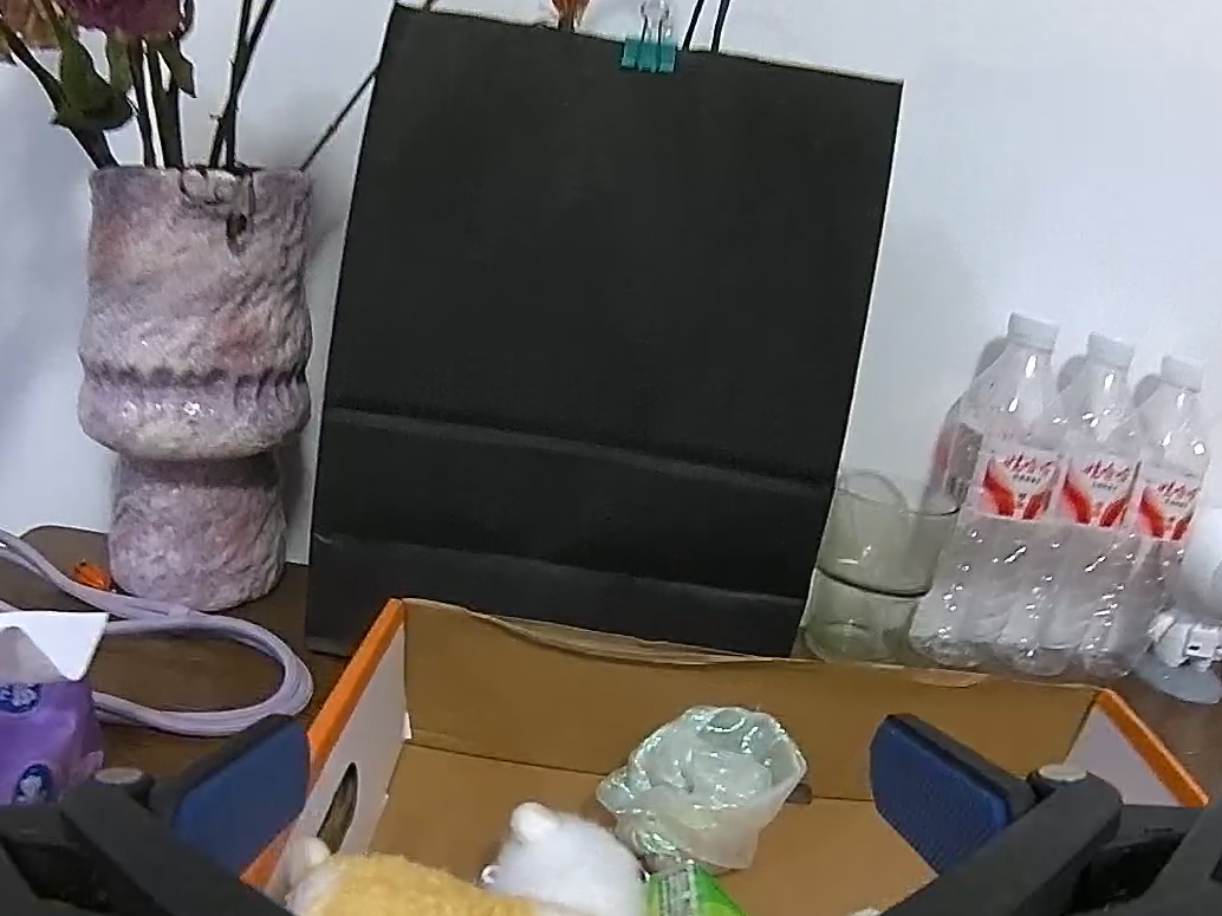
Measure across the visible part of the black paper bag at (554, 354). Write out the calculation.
True span ≈ 24.4 cm
Endpoints: (333, 321), (850, 399)
Apparent span = √((850 − 333)² + (399 − 321)²) = 523 px
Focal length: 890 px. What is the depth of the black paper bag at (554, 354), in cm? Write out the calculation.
Distance from the camera = focal length × true span / apparent span = 890 × 24.4 / 523 = 41.5 cm
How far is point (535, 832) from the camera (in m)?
0.260
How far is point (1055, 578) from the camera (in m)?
0.512
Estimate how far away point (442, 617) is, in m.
0.352
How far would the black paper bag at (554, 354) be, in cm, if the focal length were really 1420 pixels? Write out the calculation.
Distance from the camera = focal length × true span / apparent span = 1420 × 24.4 / 523 = 66.2 cm
